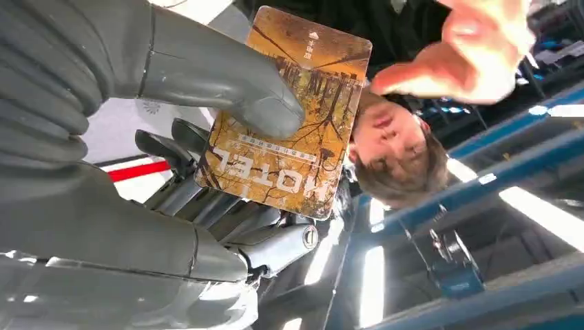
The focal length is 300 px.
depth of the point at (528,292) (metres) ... 1.885
